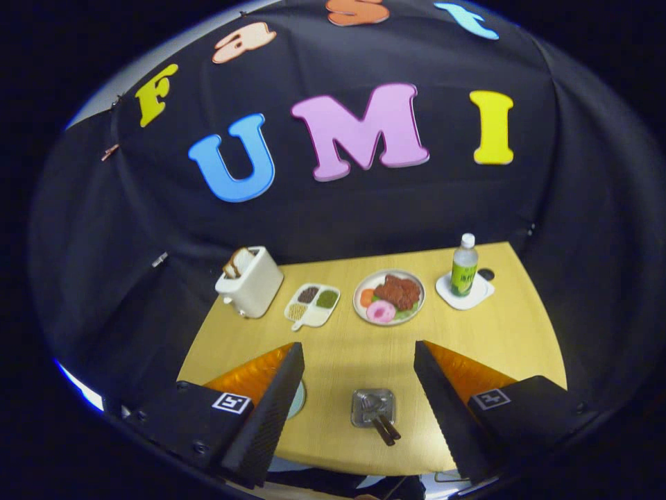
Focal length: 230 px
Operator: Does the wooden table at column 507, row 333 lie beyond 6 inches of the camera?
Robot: yep
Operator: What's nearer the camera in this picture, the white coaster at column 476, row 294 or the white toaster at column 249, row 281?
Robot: the white coaster
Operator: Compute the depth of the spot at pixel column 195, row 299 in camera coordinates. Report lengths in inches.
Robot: 42.7 inches
